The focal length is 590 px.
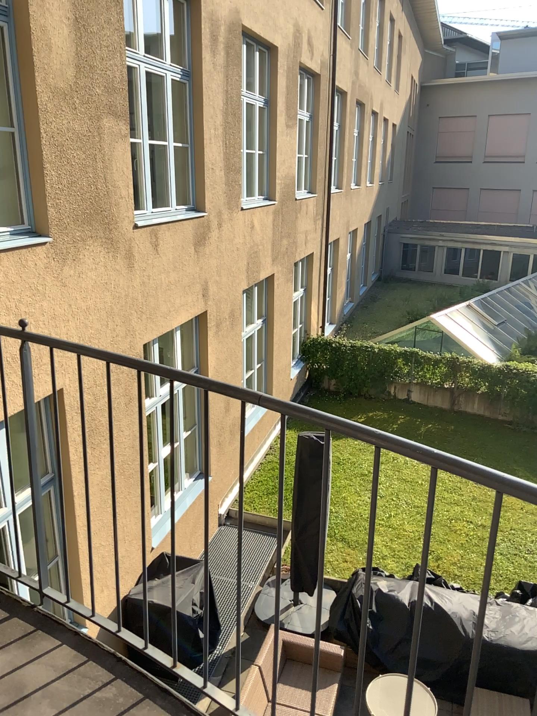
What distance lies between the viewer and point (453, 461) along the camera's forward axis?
1.06 meters

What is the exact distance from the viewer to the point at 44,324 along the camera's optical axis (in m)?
4.93

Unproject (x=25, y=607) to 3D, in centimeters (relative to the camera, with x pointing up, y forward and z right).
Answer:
(-90, 214, -88)

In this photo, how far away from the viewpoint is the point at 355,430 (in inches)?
47.6

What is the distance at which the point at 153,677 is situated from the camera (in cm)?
185

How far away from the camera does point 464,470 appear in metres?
1.02

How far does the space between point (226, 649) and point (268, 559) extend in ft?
1.22

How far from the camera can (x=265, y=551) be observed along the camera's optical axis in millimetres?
1503

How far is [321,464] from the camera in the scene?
1.35 metres

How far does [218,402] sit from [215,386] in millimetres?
46

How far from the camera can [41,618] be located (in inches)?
82.2

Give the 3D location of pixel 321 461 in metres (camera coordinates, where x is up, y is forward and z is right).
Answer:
(-0.24, 1.35, 0.12)

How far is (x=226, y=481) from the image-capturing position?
5.03ft

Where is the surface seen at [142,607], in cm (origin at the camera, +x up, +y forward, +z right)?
(-80, 189, -40)
